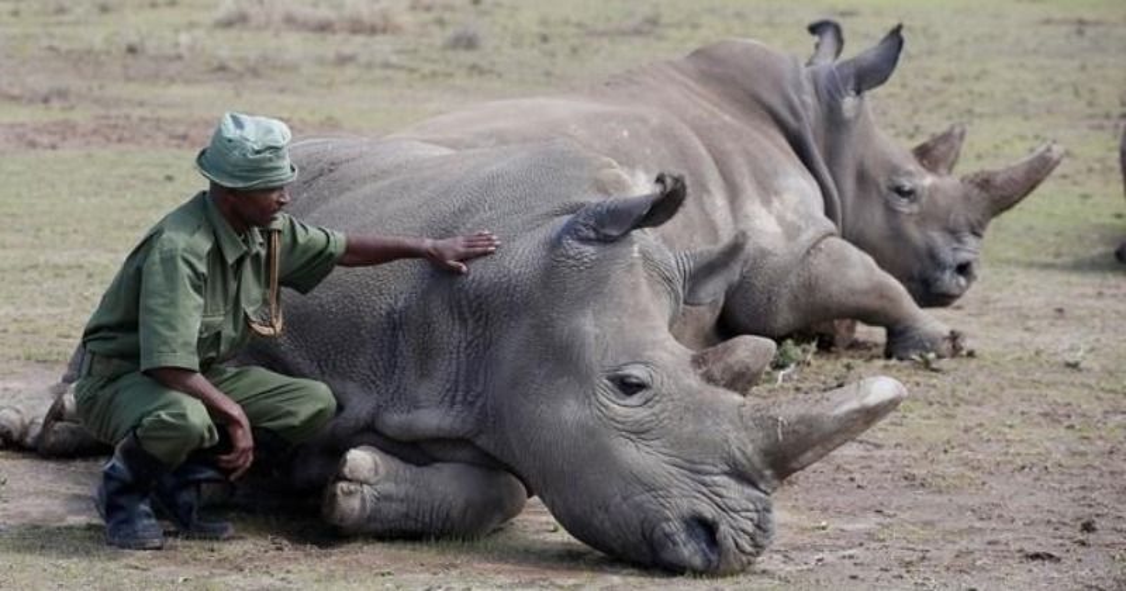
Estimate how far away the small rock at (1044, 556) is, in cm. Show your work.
Opposite edges: (1023, 555), (1060, 557)
True span ≈ 10.4 cm
Span in the image = √((1060 - 1023)² + (557 - 555)²) = 37 px
Focal length ≈ 5100 px
Depth = focal length · true span / span in the image = 5100 · 10.4 / 37 = 1433.5 cm
